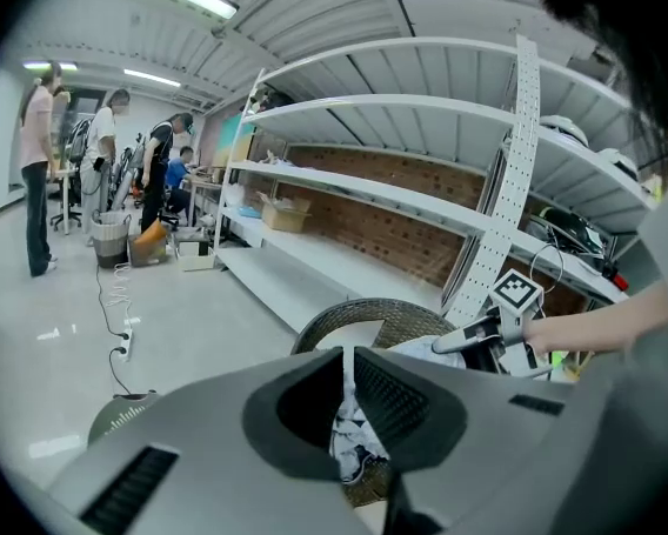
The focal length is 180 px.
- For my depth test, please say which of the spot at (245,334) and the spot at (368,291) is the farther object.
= spot at (245,334)
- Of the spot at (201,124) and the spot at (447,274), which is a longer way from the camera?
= spot at (201,124)
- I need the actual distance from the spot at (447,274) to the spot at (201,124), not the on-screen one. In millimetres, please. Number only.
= 6722
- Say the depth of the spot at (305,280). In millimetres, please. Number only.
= 1634
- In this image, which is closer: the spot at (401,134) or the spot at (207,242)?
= spot at (401,134)
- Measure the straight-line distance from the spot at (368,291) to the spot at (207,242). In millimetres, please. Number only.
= 1736
